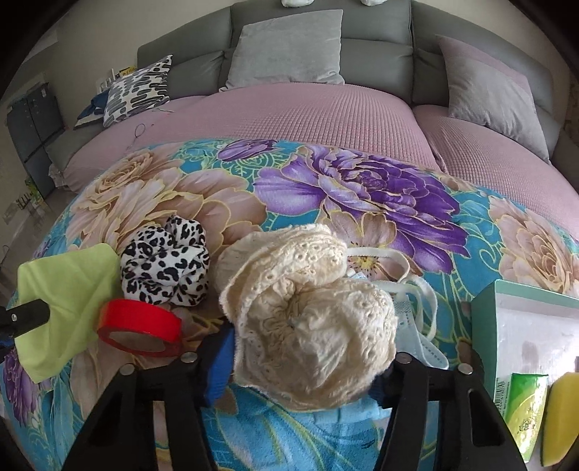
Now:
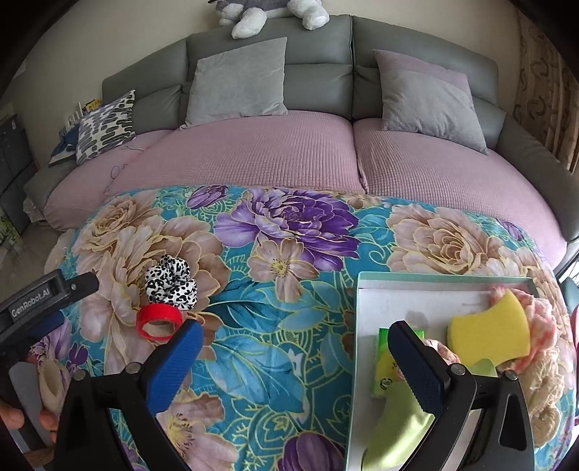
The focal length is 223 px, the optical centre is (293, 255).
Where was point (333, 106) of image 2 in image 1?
[393, 86]
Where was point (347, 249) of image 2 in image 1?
[454, 242]
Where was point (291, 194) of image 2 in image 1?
[366, 158]
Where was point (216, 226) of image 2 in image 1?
[258, 183]
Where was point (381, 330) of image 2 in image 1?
[514, 376]
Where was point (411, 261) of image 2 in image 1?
[521, 270]
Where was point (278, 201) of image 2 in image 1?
[350, 163]
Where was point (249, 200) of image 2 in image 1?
[308, 157]
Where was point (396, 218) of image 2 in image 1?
[497, 211]
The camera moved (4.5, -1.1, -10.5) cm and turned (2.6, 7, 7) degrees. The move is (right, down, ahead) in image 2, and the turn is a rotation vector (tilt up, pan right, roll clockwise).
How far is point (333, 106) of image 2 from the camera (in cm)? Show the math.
Same point in image 1: (393, 86)
Lens distortion: too large to triangulate
Depth by eye ≈ 69.6 cm
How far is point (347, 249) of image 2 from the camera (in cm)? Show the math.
Same point in image 1: (454, 242)
Lens distortion: too large to triangulate
Depth by eye ≈ 26.7 cm
